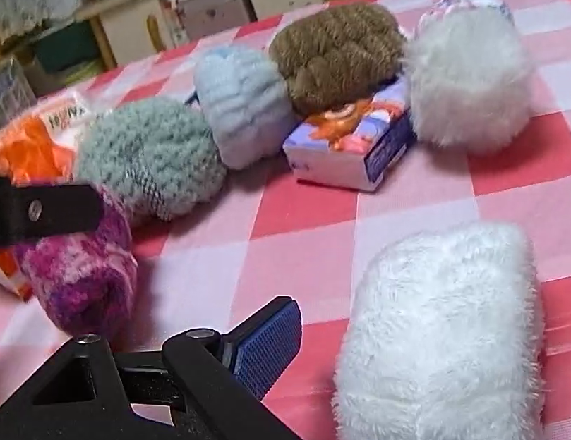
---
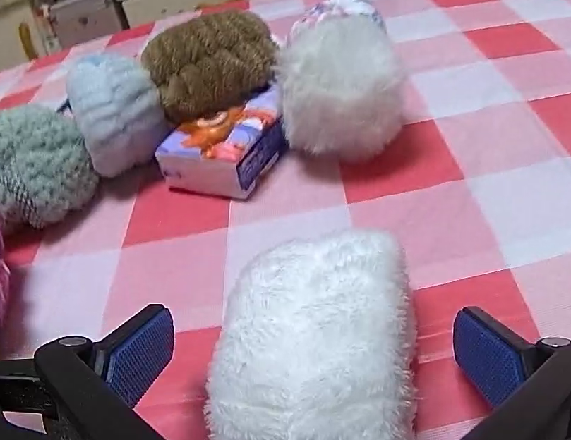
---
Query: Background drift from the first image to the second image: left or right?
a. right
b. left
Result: b
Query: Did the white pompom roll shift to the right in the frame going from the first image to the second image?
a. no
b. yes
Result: a
